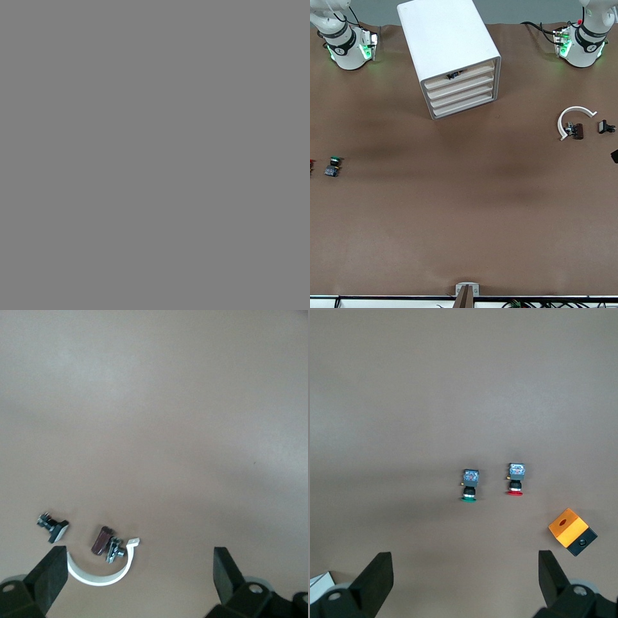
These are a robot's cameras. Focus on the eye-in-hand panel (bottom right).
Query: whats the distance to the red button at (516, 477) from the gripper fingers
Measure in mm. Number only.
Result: 438
